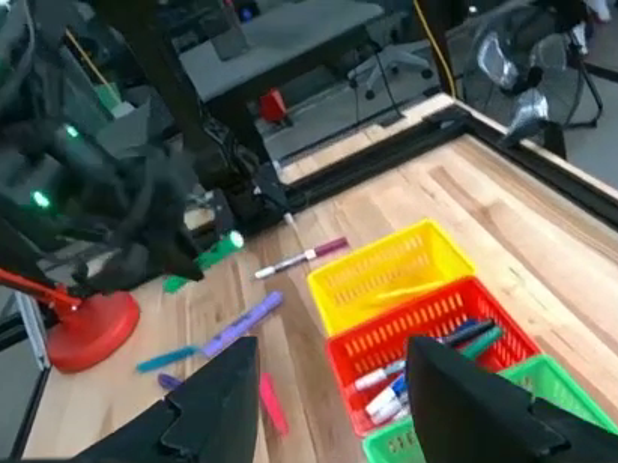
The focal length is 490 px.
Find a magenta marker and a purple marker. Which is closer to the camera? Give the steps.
Magenta marker: pixel (271, 271), depth ≈ 68.0 cm
Purple marker: pixel (241, 325), depth ≈ 60.1 cm
Depths: 60.1 < 68.0
Answer: purple marker
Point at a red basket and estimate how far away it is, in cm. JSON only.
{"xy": [367, 346], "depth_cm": 46.3}
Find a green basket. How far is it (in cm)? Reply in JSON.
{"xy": [391, 445], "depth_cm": 36.2}
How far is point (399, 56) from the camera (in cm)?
356.3
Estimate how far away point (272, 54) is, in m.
1.09
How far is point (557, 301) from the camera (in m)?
0.46
